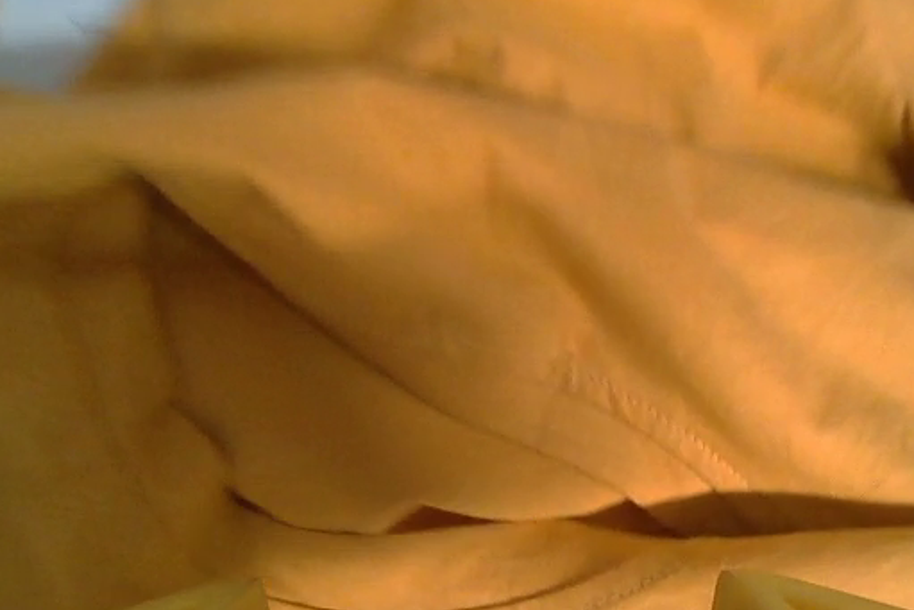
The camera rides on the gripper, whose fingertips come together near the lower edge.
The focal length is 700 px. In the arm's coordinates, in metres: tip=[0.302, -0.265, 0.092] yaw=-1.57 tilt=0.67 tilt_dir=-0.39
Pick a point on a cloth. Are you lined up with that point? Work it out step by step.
Cloth: pixel (478, 285)
Spot straight below the gripper: (413, 555)
Gap right in the picture ≈ 0.013 m
Gap up in the picture ≈ 0.056 m
Picture right, in the arm's axes = (cos(yaw), sin(yaw)) = (cos(-1.57), sin(-1.57)) = (0.001, -1.000)
Picture up, in the arm's axes = (-sin(yaw), cos(yaw)) = (1.000, 0.001)
Move = gap right × picture right + gap up × picture up = 0.013 × (0.001, -1.000) + 0.056 × (1.000, 0.001) = (0.056, -0.013) m
Goal = tip + move = (0.302, -0.265) + (0.056, -0.013) = (0.358, -0.278) m
Distance to move = √(0.056² + (-0.013)²) = 0.057 m
Lined up (within 0.02 m)? 0.057 ≥ 0.02, so no
